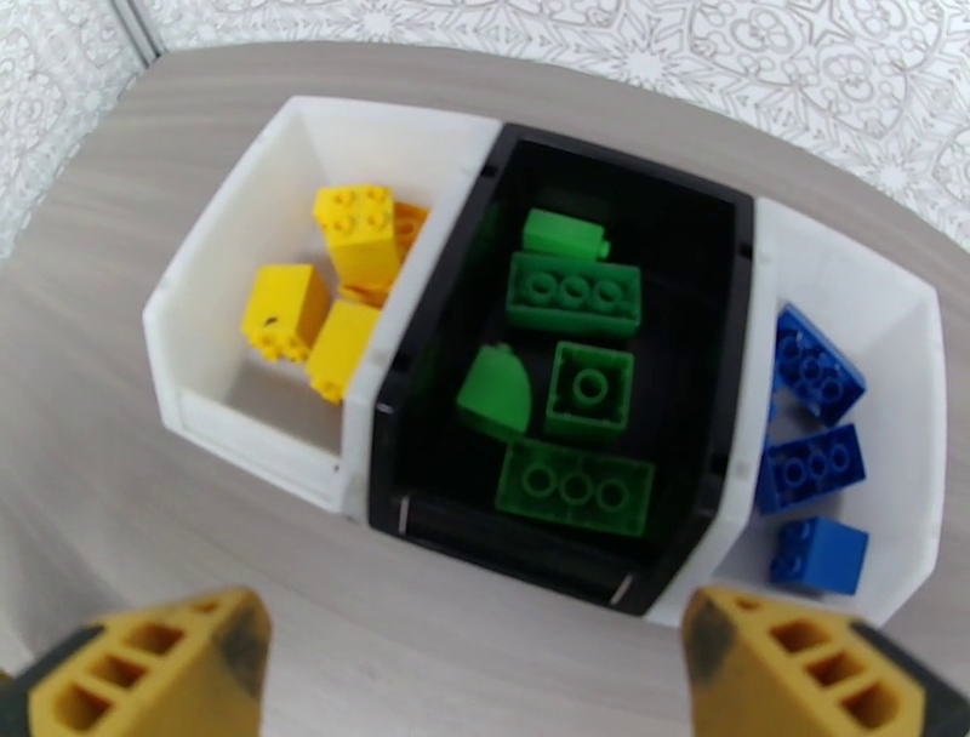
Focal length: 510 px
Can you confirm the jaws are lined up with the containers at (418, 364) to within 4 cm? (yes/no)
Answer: yes
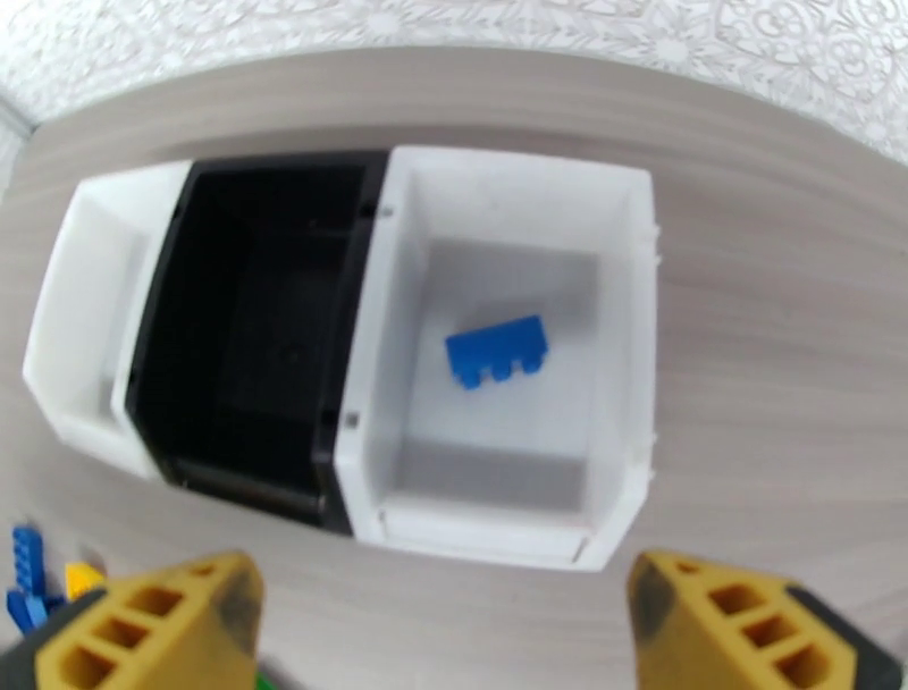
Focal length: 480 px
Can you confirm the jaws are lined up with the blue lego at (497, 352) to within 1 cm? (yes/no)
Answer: no
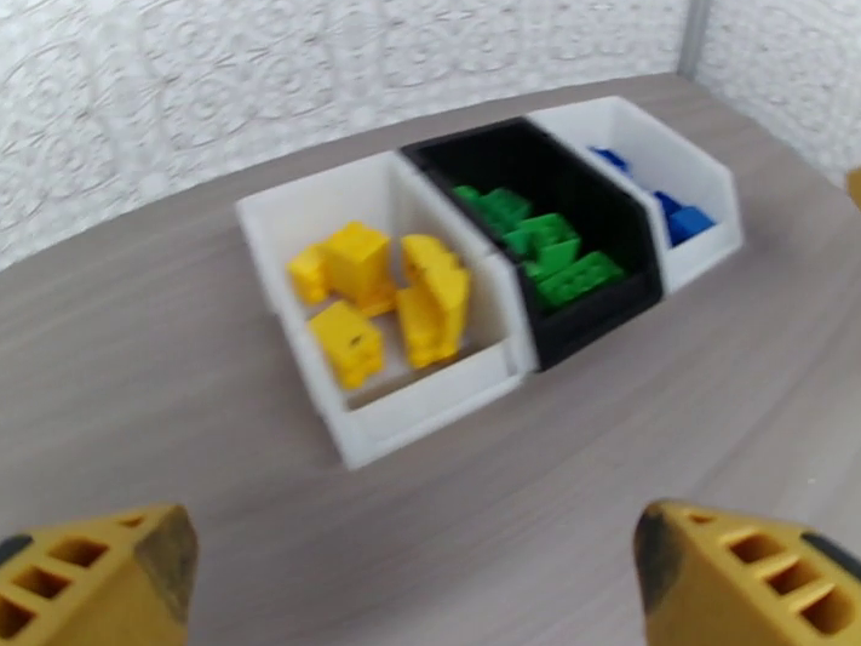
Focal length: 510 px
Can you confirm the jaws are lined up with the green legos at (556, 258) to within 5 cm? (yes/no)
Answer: no
